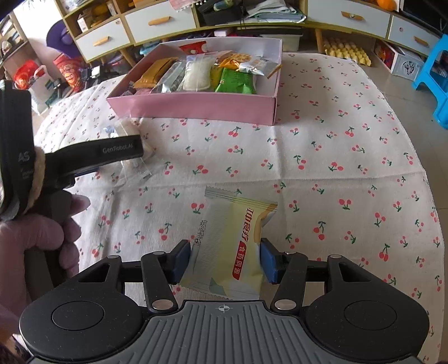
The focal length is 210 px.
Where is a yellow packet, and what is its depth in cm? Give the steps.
Position in the image: (232, 246)
Edges: (218, 295), (242, 197)
Size in pixels = √((242 − 218)² + (295 − 197)²) = 101 px
Real size ≈ 6.2 cm
Depth = focal length × real size / size in pixels = 210 × 6.2 / 101 = 12.9 cm
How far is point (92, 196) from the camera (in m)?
0.228
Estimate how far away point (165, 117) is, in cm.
27.6
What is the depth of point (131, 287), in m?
0.174
